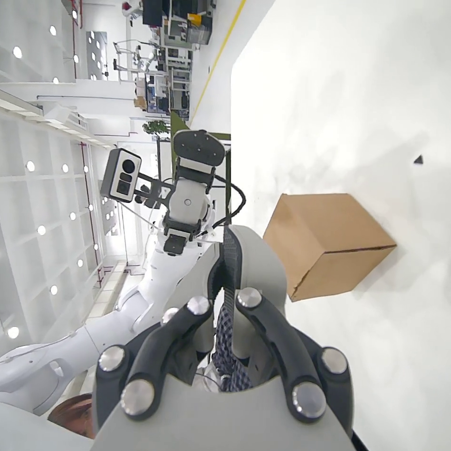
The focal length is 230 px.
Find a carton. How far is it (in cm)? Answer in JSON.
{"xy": [330, 242], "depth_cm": 18.8}
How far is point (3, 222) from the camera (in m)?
3.69
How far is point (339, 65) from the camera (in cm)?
24.3
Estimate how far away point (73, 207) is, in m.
5.68
